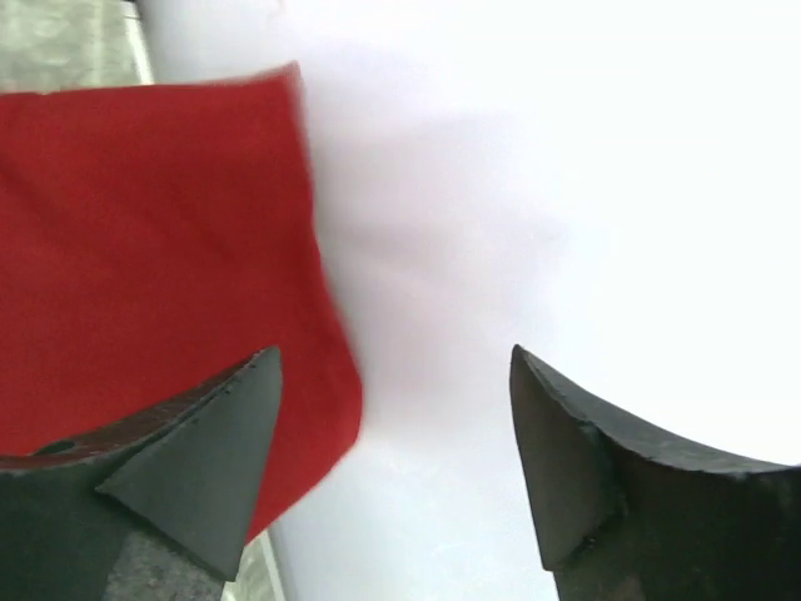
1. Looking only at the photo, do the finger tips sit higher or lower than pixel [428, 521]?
higher
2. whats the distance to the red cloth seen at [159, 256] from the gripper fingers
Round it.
0.15 m
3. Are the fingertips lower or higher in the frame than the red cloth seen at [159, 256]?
lower
